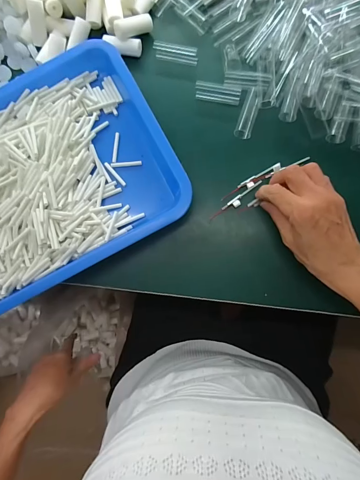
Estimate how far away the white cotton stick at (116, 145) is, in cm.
37.8
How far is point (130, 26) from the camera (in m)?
0.366
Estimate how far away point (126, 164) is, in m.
0.371
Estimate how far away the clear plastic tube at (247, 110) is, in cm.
36.3
